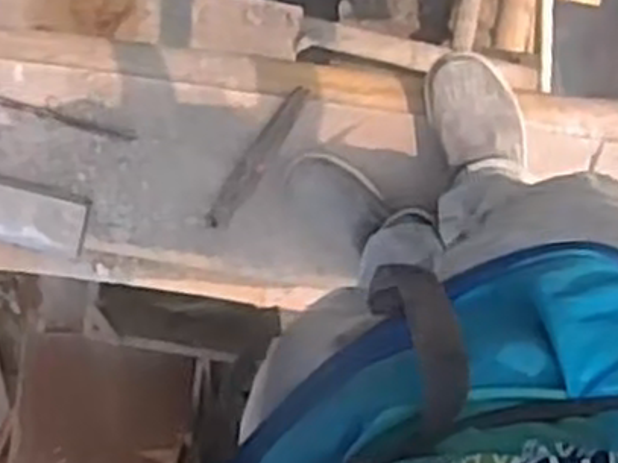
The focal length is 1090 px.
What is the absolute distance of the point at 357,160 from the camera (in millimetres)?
1397

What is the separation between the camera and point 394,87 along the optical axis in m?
1.378

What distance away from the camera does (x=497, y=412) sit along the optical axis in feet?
1.528

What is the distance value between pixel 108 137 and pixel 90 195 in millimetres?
86

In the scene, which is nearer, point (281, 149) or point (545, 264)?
point (545, 264)

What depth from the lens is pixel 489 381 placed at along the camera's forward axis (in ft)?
1.581

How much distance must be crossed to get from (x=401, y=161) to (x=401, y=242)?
0.409 ft

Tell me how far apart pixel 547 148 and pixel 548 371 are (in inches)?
35.65

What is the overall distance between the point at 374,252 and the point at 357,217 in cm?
9.0

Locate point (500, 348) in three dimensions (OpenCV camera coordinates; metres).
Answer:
(0.087, 0.053, 0.499)

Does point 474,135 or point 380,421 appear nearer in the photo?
point 380,421

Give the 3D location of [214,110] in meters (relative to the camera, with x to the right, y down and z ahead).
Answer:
(-0.122, -0.158, 1.402)

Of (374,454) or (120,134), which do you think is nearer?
(374,454)

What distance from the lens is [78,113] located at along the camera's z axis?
144.3cm

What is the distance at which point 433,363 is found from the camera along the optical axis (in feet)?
1.567

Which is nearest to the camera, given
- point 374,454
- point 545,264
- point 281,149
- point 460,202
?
point 374,454

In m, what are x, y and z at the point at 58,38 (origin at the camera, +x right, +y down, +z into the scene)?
(-0.340, -0.262, 1.461)

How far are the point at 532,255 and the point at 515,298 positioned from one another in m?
0.035

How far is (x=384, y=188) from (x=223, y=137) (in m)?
0.220

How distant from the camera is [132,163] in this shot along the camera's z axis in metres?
1.439

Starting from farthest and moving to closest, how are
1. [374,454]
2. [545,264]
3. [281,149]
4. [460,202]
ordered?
[281,149], [460,202], [545,264], [374,454]

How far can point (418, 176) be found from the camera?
54.64 inches

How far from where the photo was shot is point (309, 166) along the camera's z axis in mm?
1413
